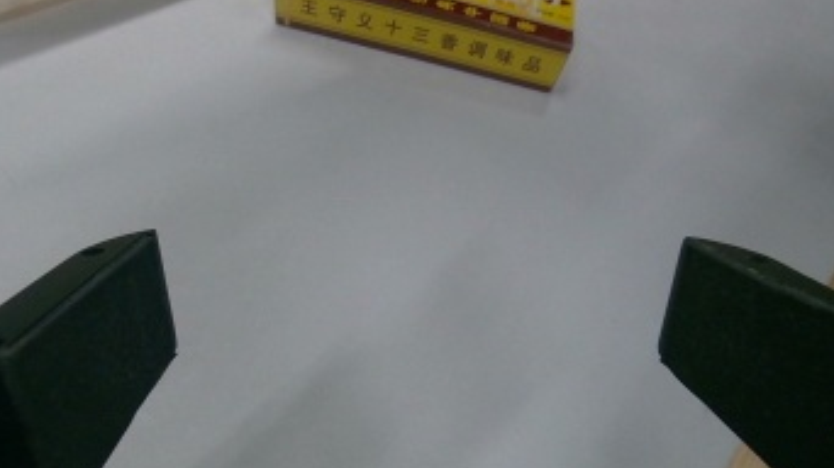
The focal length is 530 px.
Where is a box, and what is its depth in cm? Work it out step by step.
Location: (425, 20)
Opposite edges: (320, 32), (574, 32)
Span in pixels = 574 - 320 = 254 px
True span ≈ 10.4 cm
Distance from the camera = focal length * true span / span in pixels = 530 * 10.4 / 254 = 21.7 cm
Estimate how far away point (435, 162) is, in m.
0.196
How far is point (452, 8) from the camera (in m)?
0.208
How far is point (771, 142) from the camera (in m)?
0.229
